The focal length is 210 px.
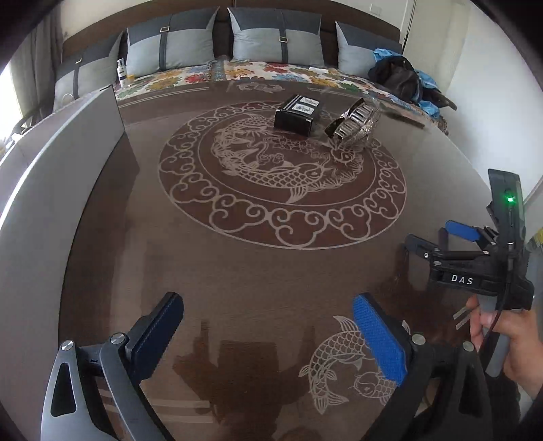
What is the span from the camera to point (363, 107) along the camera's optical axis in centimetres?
24.5

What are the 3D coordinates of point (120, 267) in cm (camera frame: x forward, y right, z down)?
(15.9, -13.5, 3.0)

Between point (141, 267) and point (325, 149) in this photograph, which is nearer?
point (141, 267)

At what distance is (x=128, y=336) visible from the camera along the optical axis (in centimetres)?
6.8

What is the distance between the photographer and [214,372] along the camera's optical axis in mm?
124

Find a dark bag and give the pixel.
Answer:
[397, 76]

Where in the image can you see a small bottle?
(121, 72)

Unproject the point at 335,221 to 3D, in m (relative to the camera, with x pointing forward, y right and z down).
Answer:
(0.205, 0.071, -0.014)

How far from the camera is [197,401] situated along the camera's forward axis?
0.109m

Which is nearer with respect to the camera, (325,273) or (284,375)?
(284,375)

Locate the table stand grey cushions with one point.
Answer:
(275,37)

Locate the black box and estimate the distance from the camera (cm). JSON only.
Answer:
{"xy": [297, 114], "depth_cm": 26.6}

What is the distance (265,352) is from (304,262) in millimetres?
82

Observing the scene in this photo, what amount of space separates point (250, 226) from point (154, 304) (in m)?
0.110

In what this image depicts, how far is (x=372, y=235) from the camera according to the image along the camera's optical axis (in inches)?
7.88

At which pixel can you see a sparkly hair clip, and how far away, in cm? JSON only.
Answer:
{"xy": [356, 122], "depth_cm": 25.5}

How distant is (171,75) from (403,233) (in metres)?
1.117

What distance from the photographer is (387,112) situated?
0.439 m

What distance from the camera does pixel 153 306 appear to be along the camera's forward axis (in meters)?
0.145

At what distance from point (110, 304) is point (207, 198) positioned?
14.1cm

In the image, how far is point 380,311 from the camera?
87mm
